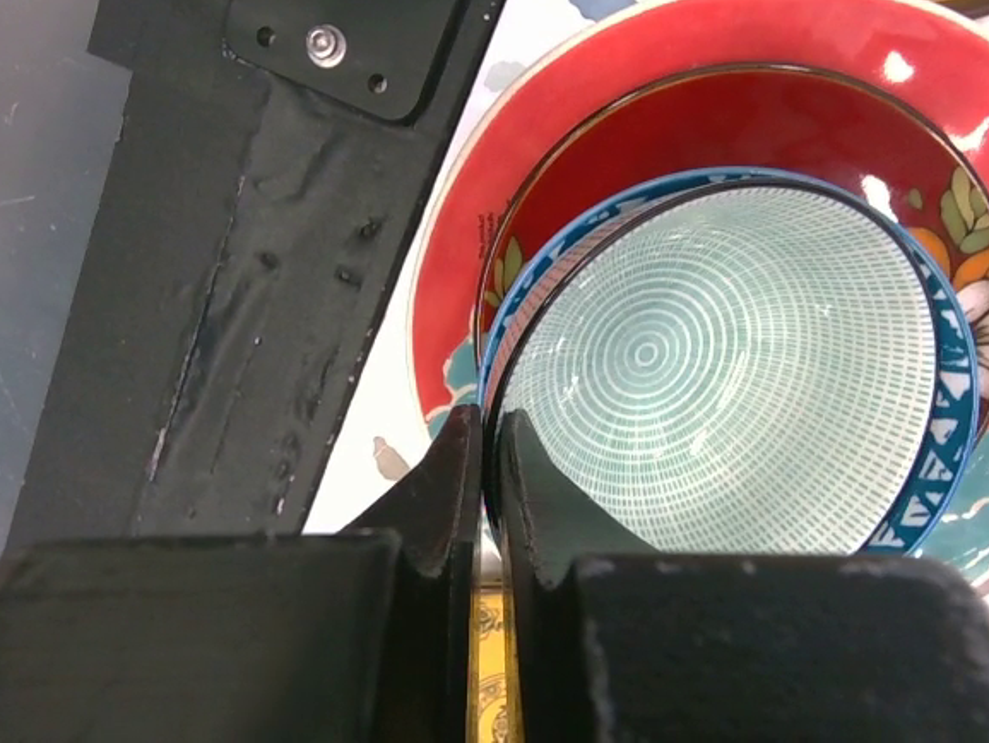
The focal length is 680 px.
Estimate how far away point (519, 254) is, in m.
0.208
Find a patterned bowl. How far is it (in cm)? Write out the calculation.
Pixel: (717, 362)
Opposite edges: (586, 255), (907, 478)
Size in the image = sqrt((907 - 586)^2 + (478 - 255)^2) = 391 px
True size ≈ 9.0 cm
Distance from the camera = focal length * true size / size in the image = 680 * 9.0 / 391 = 15.7 cm
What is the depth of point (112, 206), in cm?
24.2
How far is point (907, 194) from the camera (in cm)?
19.5
